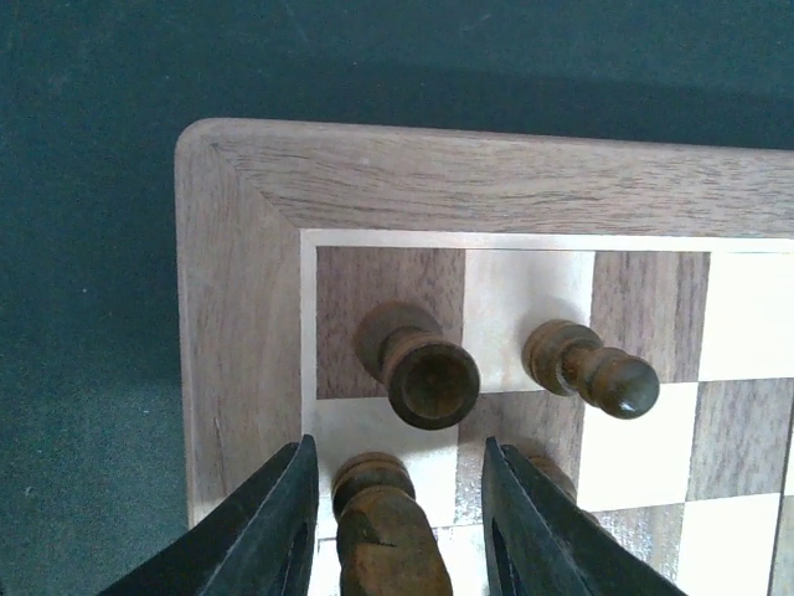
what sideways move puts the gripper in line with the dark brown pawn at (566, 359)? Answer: 3.2 cm to the right to line up with the dark brown pawn at (566, 359).
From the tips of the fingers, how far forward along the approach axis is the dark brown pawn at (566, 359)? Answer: 0.9 cm or so.
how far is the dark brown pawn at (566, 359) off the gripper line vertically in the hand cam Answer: 2.0 cm up in the tool frame.
